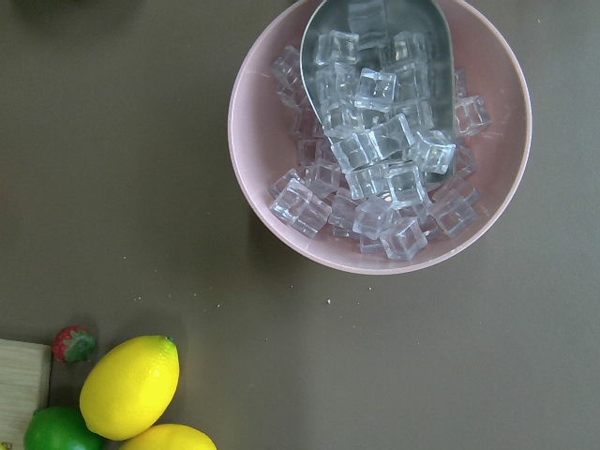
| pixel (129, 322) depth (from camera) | 39.4 cm |
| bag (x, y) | bag not found |
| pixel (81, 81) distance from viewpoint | 40.8 cm |
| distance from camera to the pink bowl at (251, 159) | 31.8 cm |
